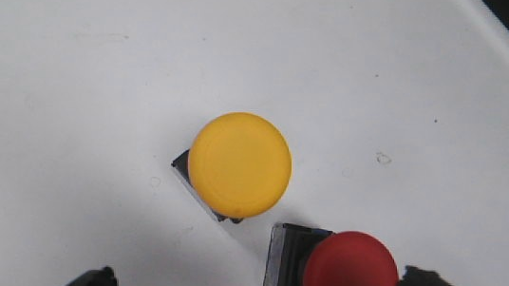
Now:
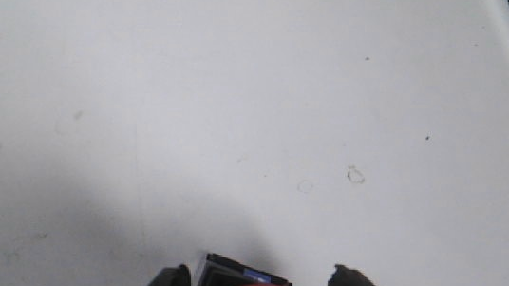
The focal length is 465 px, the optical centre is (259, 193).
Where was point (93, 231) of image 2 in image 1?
[217, 223]
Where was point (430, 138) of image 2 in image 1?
[437, 119]
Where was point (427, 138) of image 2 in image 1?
[435, 121]
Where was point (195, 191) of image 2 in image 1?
hidden
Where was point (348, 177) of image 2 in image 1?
[377, 160]
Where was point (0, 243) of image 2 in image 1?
[169, 238]
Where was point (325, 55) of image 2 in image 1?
[344, 81]
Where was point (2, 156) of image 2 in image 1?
[161, 188]
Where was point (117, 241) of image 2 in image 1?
[232, 228]
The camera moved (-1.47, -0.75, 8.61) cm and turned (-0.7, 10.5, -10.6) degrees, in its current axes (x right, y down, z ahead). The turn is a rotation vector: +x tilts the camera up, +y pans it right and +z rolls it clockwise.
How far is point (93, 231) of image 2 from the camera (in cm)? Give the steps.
In image 1: (217, 223)
Lens distortion: small
With the camera's turn undone = (217, 223) rotated by (0.7, -10.5, 10.6) degrees = (125, 202)
Disparity in x = 125 - 93 = 32 px
Pixels from centre = 125 - 259 = -134 px
Depth = (focal length × move right - pixels from centre × move ahead) / disparity = (465 × (-1.47) - (-134) × 8.61) / 32 = (-683.55 - (-1153.74)) / 32 = 470.19 / 32 = 14.7 cm
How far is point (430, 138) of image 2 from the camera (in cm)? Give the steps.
In image 1: (437, 119)
Lens distortion: small
With the camera's turn undone = (437, 119) rotated by (0.7, -10.5, 10.6) degrees = (356, 142)
Disparity in x = 356 - 430 = -74 px
Pixels from centre = 356 - 259 = 97 px
Depth = (focal length × move right - pixels from centre × move ahead) / disparity = (465 × (-1.47) - 97 × 8.61) / (-74) = (-683.55 - 835.17) / (-74) = -1518.72 / (-74) = 20.5 cm
